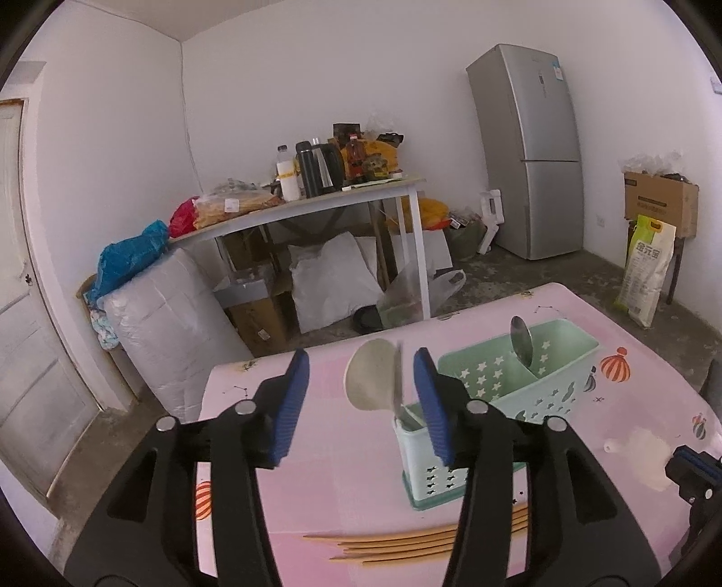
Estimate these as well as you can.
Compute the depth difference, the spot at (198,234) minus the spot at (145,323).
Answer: ~0.24 metres
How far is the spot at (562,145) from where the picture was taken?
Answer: ~1.40 metres
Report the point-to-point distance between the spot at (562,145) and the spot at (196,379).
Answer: ~2.48 metres
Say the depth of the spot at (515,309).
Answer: ~0.49 metres
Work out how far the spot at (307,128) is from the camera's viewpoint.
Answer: ~1.91 metres
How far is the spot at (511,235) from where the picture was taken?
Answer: ~1.94 metres
